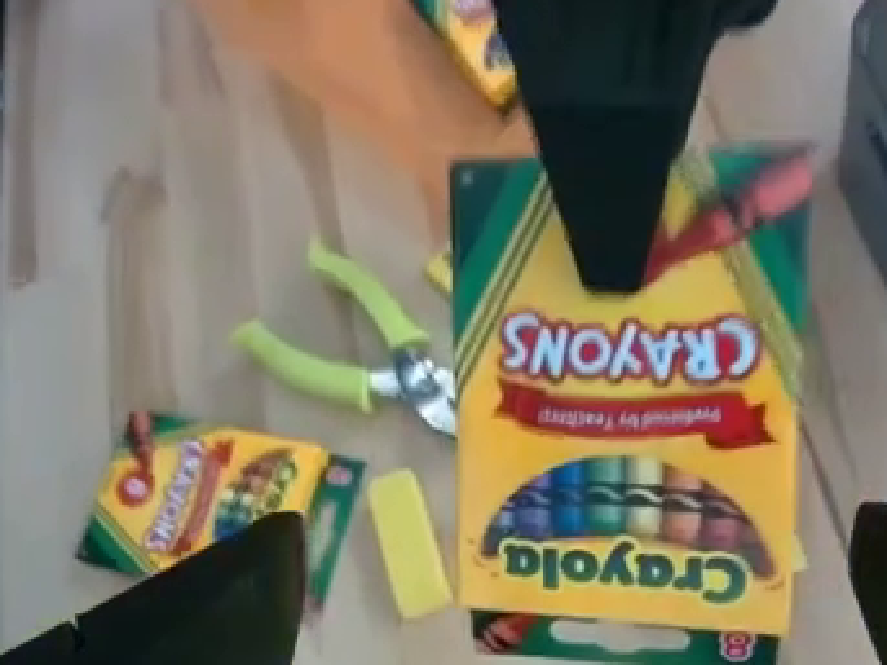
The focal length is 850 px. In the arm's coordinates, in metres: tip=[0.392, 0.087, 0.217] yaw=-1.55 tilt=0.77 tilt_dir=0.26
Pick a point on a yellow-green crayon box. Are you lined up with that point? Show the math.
Yellow-green crayon box: pixel (629, 392)
Spot straight below the gripper: (645, 622)
Offset right in the image ~ 0.001 m
Offset up in the image ~ 0.040 m
Image right, in the arm's axes = (cos(yaw), sin(yaw)) = (cos(-1.55), sin(-1.55)) = (0.021, -1.000)
Image up, in the arm's axes = (-sin(yaw), cos(yaw)) = (1.000, 0.021)
Move = offset right * image right + offset up * image up = 0.001 * (0.021, -1.000) + 0.040 * (1.000, 0.021) = (0.040, 0.000) m
Target = tip + move = (0.392, 0.087) + (0.040, 0.000) = (0.432, 0.087) m
Length of the move = sqrt(0.040**2 + 0.000**2) = 0.040 m
Lined up (within 0.02 m)? 0.040 >= 0.02, so no
